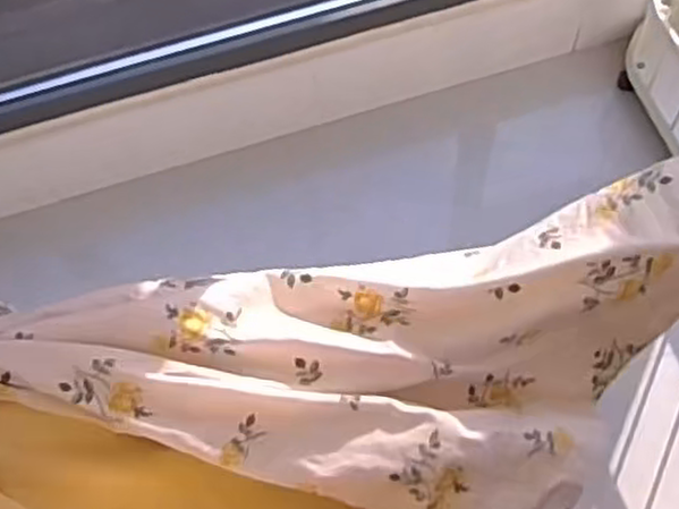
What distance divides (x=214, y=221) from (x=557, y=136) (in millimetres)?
852

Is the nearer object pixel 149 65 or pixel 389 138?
pixel 149 65

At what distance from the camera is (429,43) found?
1804mm

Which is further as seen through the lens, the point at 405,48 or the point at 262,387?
the point at 405,48

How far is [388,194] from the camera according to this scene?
6.847 ft

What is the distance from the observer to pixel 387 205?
6.895 ft

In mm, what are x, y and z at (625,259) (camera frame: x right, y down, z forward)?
(165, 3, 467)

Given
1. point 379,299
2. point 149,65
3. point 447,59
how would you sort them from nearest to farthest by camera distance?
1. point 379,299
2. point 149,65
3. point 447,59

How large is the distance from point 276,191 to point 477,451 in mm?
1563

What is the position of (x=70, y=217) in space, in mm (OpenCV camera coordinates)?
(-626, -85, 1930)

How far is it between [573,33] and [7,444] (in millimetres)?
1611

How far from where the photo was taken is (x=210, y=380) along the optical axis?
46.4 centimetres

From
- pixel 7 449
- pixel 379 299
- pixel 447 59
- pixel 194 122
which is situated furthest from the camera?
pixel 194 122

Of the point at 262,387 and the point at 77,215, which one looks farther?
the point at 77,215

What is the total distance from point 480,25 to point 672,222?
1388 mm

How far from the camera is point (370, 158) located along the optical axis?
79.43 inches

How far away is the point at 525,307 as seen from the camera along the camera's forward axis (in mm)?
479

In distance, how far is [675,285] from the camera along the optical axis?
485 mm

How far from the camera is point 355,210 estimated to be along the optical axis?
2083 millimetres

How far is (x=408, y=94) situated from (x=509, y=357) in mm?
1482

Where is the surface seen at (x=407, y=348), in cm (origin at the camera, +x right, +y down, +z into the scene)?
(4.1, 5.6, 48.2)

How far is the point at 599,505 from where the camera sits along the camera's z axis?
1.472 metres

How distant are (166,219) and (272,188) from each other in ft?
0.880
